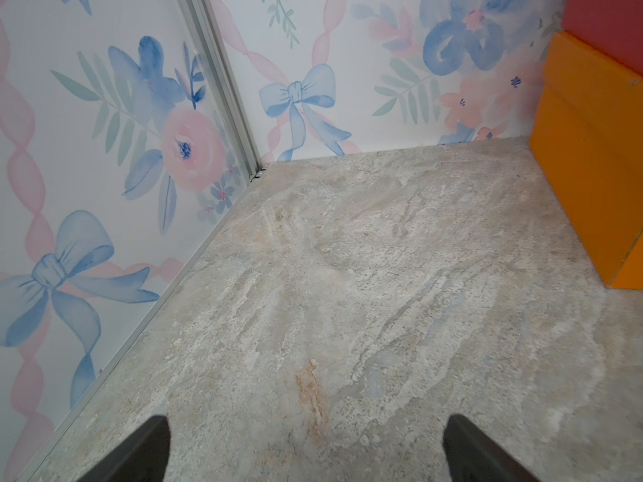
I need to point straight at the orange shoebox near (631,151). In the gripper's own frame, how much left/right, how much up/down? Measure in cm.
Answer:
21.8 centimetres to the right, then 6.3 centimetres up
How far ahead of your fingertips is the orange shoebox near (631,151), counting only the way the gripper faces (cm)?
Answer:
14.4 centimetres
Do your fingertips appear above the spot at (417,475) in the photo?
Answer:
yes
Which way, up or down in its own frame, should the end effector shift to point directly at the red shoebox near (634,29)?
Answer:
up
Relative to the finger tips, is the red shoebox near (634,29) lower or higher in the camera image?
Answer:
higher
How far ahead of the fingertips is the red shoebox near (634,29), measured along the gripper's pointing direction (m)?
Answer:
0.189 metres
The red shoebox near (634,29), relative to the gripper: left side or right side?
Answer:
right
